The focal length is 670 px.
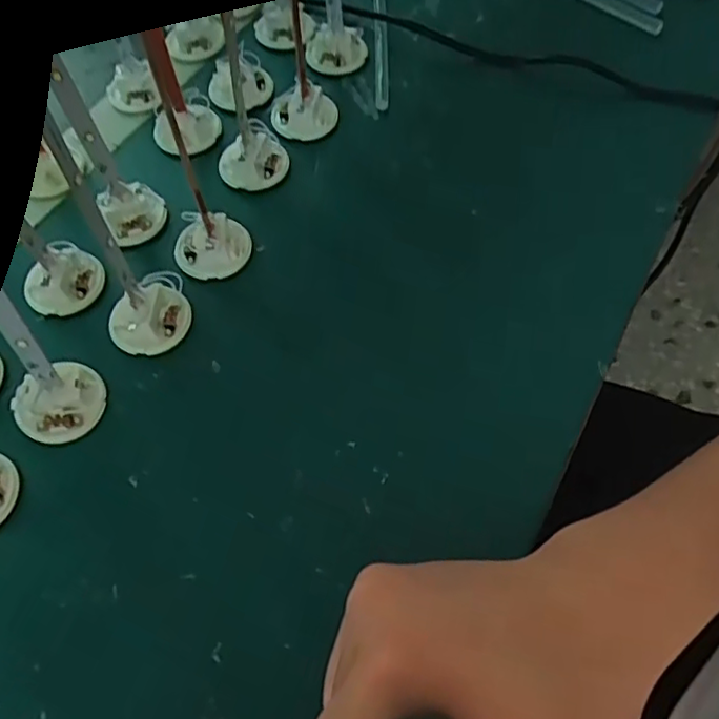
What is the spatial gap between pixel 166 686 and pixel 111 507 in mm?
76

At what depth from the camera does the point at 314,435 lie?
0.961 ft

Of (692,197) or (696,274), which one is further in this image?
(696,274)

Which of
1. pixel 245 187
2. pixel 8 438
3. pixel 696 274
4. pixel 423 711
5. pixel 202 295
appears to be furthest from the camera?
pixel 696 274

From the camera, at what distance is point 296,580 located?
0.865 feet

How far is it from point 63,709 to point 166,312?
169 mm

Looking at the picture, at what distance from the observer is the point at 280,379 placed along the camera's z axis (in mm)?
304

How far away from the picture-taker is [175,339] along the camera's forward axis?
32.0cm

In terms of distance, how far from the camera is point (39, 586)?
0.872ft

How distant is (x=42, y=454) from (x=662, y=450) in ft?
1.61

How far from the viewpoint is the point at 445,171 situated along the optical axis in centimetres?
41.8

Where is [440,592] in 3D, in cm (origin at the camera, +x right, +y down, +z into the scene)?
(2.5, 7.2, 20.7)

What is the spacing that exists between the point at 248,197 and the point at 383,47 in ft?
0.49

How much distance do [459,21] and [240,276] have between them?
0.28m

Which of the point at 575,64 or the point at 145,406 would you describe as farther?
the point at 575,64

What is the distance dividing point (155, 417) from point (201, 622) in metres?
0.09

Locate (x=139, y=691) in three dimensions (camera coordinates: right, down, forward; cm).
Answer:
(-8.1, 12.2, 24.6)

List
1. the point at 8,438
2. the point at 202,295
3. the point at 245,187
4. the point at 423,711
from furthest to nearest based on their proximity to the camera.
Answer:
1. the point at 245,187
2. the point at 202,295
3. the point at 8,438
4. the point at 423,711

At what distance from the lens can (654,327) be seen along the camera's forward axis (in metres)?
1.17

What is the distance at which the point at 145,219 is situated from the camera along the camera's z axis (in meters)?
0.35

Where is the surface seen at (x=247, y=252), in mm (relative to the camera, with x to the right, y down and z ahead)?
(-58, -55, 345)

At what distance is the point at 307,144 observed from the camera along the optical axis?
0.39 metres

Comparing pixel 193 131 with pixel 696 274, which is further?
pixel 696 274
